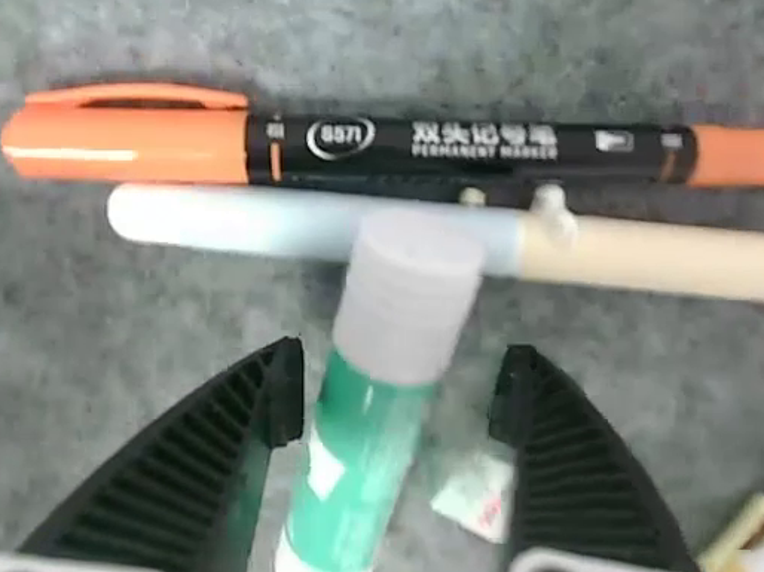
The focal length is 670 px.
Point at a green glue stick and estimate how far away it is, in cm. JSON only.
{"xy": [413, 275], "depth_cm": 9.6}
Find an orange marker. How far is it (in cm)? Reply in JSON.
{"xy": [100, 132], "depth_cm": 10.9}
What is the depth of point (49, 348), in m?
0.131
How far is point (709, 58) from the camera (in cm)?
11.3
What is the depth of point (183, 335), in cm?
13.0
